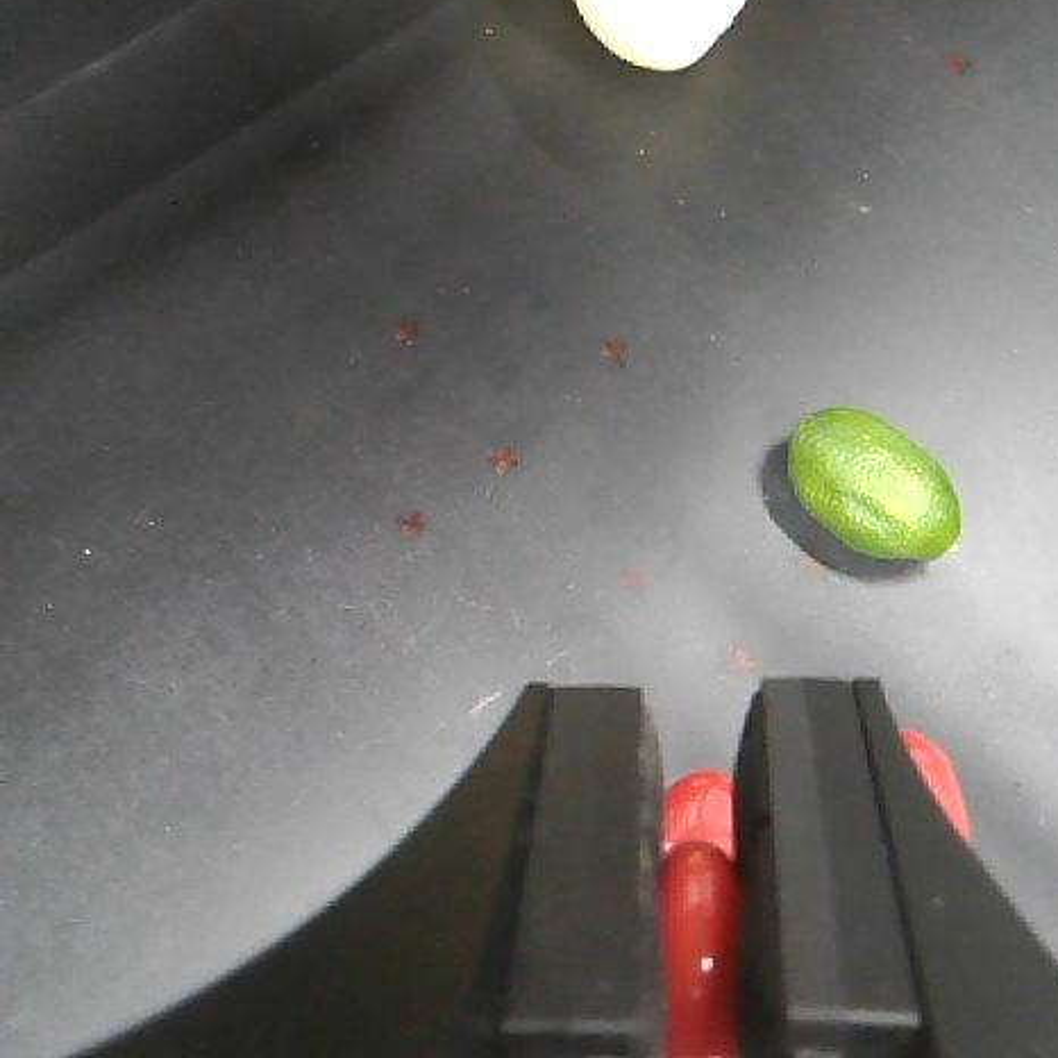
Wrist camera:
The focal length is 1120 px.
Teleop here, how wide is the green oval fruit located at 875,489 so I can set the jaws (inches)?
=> About 2.0 inches.
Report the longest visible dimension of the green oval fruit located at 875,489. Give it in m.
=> About 0.080 metres.
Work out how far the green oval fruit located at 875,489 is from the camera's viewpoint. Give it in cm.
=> About 46.3 centimetres.
